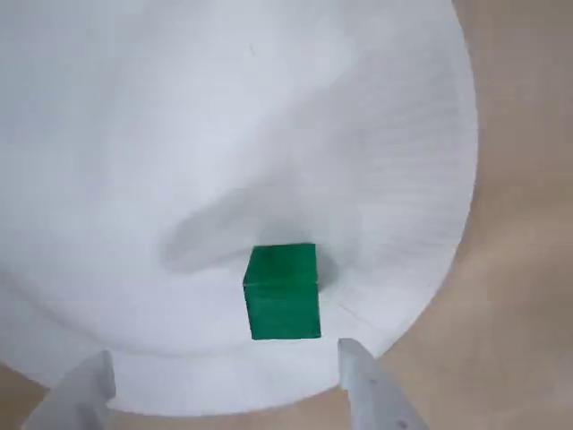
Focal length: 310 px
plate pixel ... (224, 117)
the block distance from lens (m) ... 0.104
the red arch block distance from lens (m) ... Can't see any red arch block.
